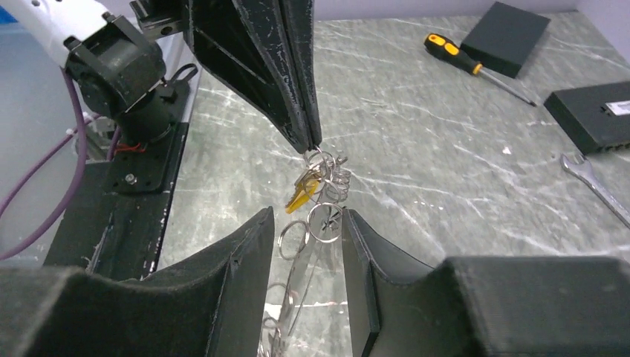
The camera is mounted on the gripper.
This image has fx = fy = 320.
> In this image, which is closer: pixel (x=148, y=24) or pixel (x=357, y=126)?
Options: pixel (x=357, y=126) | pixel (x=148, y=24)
pixel (x=148, y=24)
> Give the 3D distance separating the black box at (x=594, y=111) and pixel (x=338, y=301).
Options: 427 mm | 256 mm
427 mm
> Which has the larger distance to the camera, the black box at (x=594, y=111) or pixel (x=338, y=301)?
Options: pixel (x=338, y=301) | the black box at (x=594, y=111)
the black box at (x=594, y=111)
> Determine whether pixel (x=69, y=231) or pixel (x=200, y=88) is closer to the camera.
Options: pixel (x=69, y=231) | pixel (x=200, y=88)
pixel (x=69, y=231)
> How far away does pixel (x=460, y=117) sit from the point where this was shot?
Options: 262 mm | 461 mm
461 mm
